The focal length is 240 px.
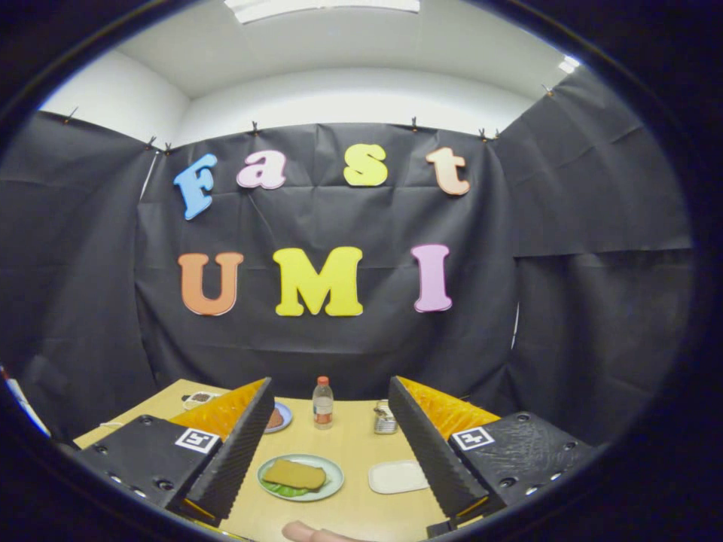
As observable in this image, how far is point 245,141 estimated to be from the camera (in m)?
0.961

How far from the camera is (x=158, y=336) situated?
2.654 ft

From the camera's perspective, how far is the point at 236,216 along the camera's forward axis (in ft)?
3.074

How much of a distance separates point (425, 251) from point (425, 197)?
274 mm

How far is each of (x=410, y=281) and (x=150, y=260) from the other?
121.0 centimetres

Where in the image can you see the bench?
(364, 497)

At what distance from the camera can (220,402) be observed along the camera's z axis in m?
0.089

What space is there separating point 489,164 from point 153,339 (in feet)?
6.324

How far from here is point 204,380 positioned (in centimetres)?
83.7

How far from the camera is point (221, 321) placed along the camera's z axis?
2.910 ft

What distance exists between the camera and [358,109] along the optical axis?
3.311 ft

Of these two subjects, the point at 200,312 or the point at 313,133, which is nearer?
the point at 200,312

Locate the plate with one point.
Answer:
[332, 473]

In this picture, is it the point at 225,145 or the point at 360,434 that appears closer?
the point at 360,434

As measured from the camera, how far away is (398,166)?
100.1 centimetres

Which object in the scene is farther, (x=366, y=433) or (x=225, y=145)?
(x=225, y=145)

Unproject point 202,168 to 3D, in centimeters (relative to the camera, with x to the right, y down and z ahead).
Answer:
(-78.4, -61.5, 92.9)

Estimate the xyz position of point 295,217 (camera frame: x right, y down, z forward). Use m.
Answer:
(-0.268, -0.254, 0.957)

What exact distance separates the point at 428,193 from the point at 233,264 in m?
0.915
